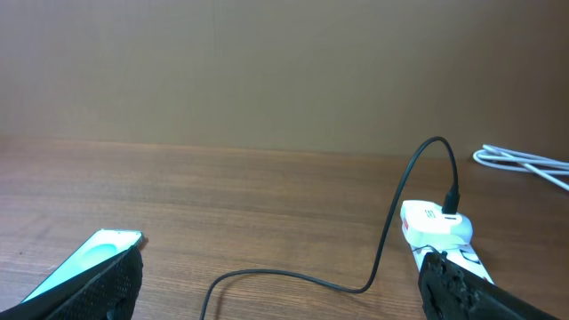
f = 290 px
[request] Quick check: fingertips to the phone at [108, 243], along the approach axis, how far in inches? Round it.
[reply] Something like 8 inches.
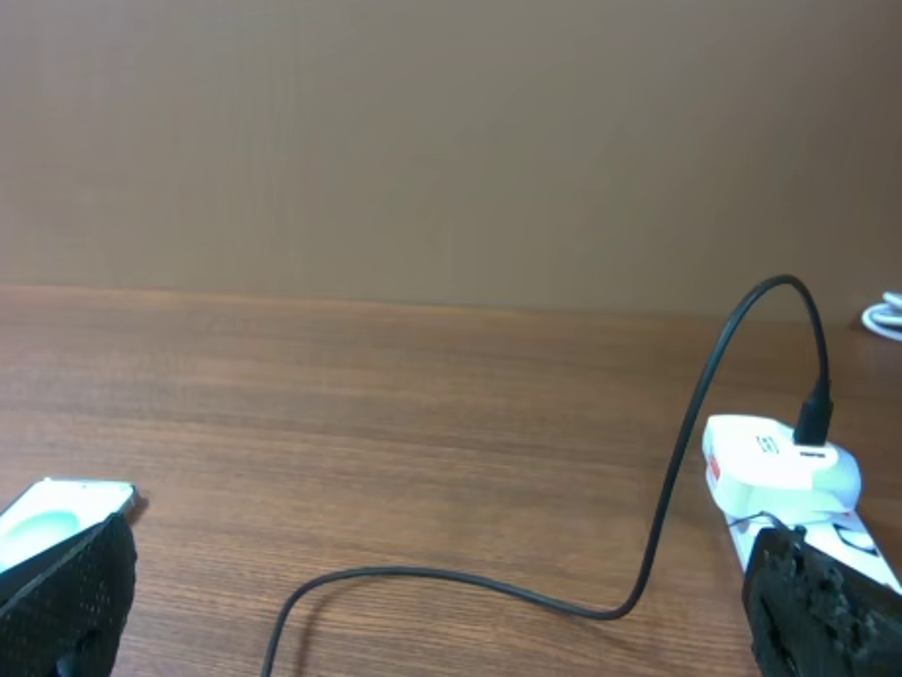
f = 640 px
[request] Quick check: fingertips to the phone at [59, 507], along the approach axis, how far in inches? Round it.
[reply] Something like 8 inches.
